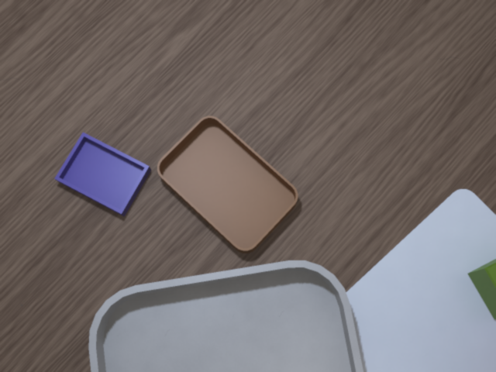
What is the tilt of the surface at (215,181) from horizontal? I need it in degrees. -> 0°
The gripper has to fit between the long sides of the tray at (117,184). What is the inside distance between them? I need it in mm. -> 42 mm
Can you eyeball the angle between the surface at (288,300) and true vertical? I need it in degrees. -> 90°
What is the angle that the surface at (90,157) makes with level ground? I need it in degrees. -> 0°
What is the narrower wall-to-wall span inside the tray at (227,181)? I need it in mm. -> 68 mm
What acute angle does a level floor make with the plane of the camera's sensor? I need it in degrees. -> 14°
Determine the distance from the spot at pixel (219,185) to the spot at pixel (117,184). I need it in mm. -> 89 mm
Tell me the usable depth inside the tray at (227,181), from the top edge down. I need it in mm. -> 16 mm
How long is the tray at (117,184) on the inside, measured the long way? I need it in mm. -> 61 mm
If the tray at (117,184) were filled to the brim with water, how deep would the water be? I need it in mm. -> 9 mm
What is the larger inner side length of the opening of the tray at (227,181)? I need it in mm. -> 107 mm
